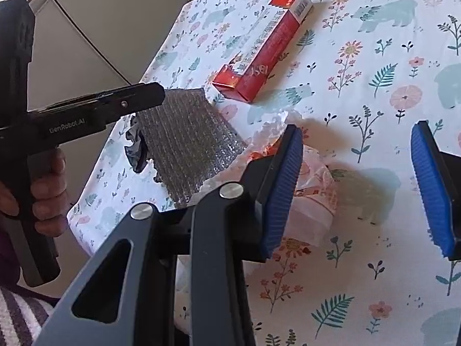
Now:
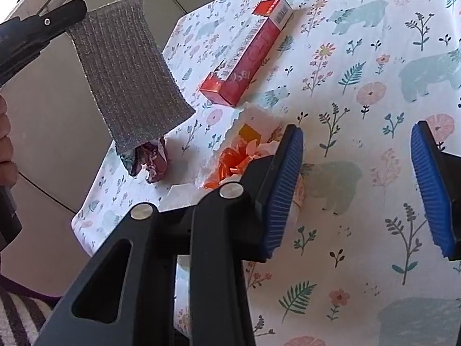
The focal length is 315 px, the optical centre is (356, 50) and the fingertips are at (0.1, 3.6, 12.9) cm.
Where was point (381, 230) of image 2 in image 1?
[423, 240]
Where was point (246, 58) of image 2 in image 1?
[265, 52]
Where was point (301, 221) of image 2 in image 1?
[335, 230]
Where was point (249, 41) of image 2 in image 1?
[268, 34]
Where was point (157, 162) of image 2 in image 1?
[163, 159]
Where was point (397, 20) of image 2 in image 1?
[429, 21]
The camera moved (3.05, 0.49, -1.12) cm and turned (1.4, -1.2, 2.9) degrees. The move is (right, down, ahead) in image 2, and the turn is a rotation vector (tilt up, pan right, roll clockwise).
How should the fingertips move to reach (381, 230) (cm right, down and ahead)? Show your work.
Same point in image 1: (423, 240)
Lens distortion: too large to triangulate
Depth by eye ≈ 15.1 cm
Right of the camera ≈ 1.4 cm
Down from the camera ≈ 9.8 cm
From the fingertips = (right, down, depth) − fingertips = (1.4, 9.8, 15.1) − (0.1, 3.6, 12.9) = (1.3, 6.2, 2.2) cm
Between the fingers? no
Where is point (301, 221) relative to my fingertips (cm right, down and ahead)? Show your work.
Same point in image 1: (335, 230)
Lens distortion: too large to triangulate
Depth by eye ≈ 17.4 cm
Right of the camera ≈ -3.4 cm
Down from the camera ≈ 10.6 cm
From the fingertips = (right, down, depth) − fingertips = (-3.4, 10.6, 17.4) − (0.1, 3.6, 12.9) = (-3.5, 7.0, 4.5) cm
Between the fingers? no
